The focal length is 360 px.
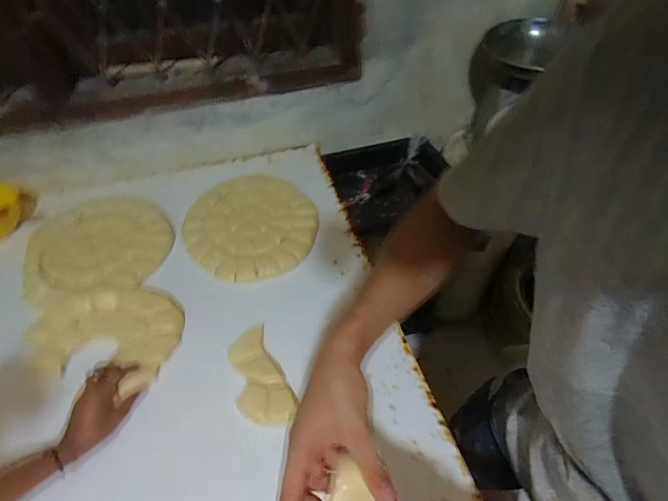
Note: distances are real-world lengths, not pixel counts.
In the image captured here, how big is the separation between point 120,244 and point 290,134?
497 mm

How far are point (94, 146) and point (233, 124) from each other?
33.4cm

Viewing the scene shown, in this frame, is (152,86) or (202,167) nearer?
(152,86)

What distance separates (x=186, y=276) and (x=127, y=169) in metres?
0.42

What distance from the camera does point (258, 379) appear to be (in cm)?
57.7

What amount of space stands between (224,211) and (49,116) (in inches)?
17.37

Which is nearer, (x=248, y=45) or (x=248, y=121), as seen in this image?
(x=248, y=45)

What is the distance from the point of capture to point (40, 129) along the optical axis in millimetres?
826

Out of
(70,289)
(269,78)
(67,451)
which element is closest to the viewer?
(67,451)

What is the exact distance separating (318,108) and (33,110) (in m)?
0.64

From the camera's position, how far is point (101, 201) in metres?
0.88

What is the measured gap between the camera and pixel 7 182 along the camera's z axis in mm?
882

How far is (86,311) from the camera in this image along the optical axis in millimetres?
650

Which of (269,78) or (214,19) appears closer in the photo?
(214,19)

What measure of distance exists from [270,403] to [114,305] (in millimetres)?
348

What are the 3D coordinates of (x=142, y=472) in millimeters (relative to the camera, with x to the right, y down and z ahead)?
(-336, 389, 638)

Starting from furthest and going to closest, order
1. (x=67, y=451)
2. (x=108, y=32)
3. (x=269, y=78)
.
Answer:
(x=269, y=78) → (x=108, y=32) → (x=67, y=451)

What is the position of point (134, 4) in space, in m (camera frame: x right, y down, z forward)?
(-0.419, -0.515, 0.764)

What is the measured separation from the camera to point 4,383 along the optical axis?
64.7 cm

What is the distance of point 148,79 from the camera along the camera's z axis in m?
0.81

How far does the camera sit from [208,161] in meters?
0.96

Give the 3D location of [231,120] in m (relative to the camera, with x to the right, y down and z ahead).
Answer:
(-0.250, -0.318, 0.893)

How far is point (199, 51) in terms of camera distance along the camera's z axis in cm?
86.9
